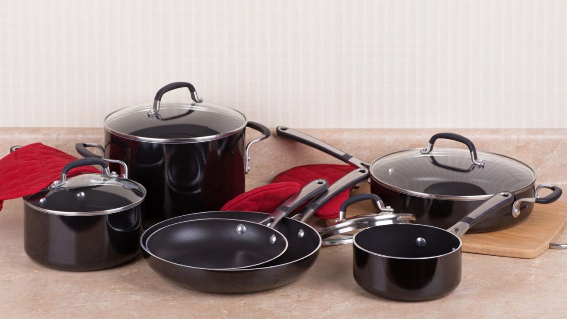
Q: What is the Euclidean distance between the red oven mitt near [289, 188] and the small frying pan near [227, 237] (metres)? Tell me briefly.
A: Approximately 0.13 metres.
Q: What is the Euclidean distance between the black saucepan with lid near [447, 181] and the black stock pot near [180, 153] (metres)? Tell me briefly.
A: Approximately 0.43 metres.
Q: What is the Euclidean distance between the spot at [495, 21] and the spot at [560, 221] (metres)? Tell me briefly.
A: Approximately 0.44 metres.
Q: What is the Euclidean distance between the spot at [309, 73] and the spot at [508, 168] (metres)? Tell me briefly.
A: Approximately 0.44 metres.
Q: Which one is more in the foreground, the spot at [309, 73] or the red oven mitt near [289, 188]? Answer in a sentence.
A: It looks like the red oven mitt near [289, 188] is nearer.
